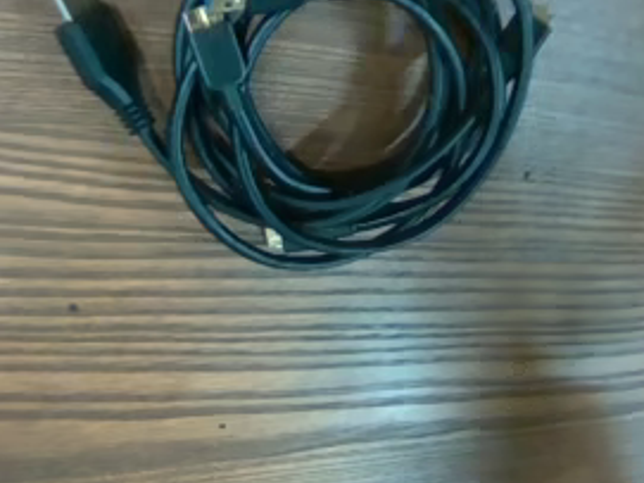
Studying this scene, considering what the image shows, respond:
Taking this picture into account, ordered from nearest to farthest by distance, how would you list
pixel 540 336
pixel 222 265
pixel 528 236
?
pixel 222 265 → pixel 528 236 → pixel 540 336

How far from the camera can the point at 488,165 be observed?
0.29 metres

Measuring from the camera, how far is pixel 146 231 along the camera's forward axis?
294 mm

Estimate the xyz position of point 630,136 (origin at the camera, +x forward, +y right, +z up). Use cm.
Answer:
(36.4, 14.7, 5.0)

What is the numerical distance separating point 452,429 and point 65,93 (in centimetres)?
25.5

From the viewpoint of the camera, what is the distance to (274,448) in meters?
0.36

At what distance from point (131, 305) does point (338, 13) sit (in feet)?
0.45

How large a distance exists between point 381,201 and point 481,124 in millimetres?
48

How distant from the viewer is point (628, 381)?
43.8cm

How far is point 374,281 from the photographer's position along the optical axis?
0.34 meters

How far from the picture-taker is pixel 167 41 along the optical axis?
26.8 centimetres

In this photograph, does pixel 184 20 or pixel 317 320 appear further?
pixel 317 320

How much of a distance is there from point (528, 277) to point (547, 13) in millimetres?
128

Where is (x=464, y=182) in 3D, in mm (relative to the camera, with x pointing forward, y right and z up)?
(298, 55, 23)

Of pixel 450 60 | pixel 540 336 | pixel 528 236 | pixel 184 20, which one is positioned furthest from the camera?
pixel 540 336

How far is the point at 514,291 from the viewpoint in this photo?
0.38 m

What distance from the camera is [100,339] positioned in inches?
12.01

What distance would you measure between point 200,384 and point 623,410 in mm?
259

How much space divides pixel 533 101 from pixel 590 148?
43 mm

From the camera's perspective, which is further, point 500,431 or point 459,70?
point 500,431

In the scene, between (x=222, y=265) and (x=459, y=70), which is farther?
(x=222, y=265)

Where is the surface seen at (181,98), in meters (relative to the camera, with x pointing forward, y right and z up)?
(0.256, -0.046, 0.047)

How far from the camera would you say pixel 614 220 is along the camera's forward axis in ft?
1.26
